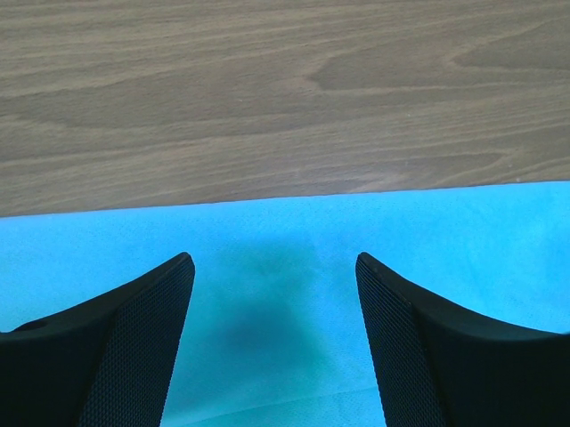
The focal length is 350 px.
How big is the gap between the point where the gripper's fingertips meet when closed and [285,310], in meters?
0.050

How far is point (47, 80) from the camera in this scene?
0.184 metres

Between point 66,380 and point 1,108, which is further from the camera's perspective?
point 1,108

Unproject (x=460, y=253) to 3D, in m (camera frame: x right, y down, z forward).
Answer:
(0.105, 0.022, 0.212)

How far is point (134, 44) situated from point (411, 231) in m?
0.194

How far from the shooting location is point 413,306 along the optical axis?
8.8 centimetres

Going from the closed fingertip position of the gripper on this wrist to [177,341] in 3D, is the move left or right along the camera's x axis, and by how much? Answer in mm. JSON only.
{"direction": "left", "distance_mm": 34}

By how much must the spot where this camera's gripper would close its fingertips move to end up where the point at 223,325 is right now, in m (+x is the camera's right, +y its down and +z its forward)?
(-0.026, 0.037, 0.031)

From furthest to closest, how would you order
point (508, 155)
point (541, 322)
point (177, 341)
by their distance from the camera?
point (508, 155), point (541, 322), point (177, 341)

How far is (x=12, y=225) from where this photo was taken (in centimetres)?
16.9

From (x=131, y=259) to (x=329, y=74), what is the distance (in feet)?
0.525

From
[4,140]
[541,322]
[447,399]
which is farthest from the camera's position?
[541,322]

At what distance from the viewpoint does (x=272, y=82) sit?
21.0 centimetres

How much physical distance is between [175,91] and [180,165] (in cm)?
4.4

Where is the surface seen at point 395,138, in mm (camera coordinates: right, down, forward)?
(69, -50, 221)

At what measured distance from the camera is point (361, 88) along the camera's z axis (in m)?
0.222

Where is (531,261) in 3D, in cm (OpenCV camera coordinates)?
(15.6, 2.8, 22.1)

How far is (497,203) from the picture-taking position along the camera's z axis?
22.4 cm

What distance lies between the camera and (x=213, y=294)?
0.182 meters

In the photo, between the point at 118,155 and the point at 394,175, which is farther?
the point at 394,175

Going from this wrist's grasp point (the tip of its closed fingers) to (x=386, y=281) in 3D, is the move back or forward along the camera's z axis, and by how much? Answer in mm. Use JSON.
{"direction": "back", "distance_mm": 41}

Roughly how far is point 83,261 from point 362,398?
0.531 feet

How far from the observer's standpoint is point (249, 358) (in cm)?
18.0

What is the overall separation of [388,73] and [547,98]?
12.6 centimetres

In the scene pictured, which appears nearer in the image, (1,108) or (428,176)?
(1,108)

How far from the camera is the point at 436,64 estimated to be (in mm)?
238

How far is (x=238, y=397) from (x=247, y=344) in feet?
0.085
